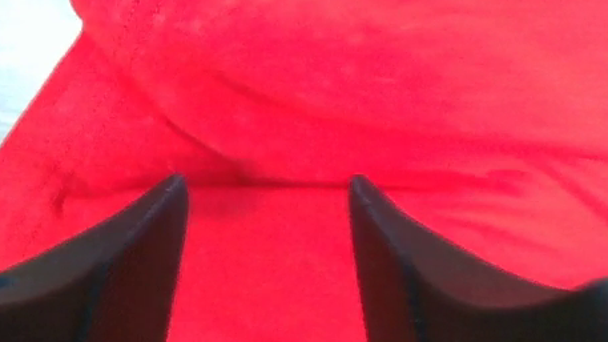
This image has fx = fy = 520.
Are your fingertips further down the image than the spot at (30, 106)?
Yes.
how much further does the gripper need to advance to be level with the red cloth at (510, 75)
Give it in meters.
Approximately 0.070 m.
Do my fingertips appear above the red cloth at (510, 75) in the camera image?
No.
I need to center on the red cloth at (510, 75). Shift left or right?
Right.
